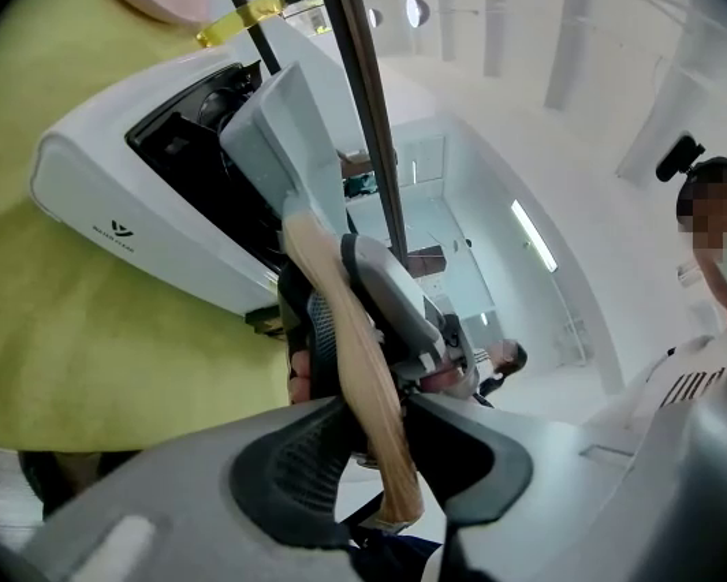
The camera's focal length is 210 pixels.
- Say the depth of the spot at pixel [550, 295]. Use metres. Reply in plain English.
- The spot at pixel [550, 295] is at a depth of 2.218 metres.
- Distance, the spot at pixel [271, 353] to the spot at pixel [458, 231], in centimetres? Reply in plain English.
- In the real scene, the spot at pixel [271, 353] and the spot at pixel [458, 231] are separated by 400.5 centimetres, point to point.
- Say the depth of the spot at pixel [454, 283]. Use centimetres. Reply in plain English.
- From the viewpoint of this photo, the spot at pixel [454, 283] is 329.3 centimetres away.
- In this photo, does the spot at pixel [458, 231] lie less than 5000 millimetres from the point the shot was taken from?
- Yes.
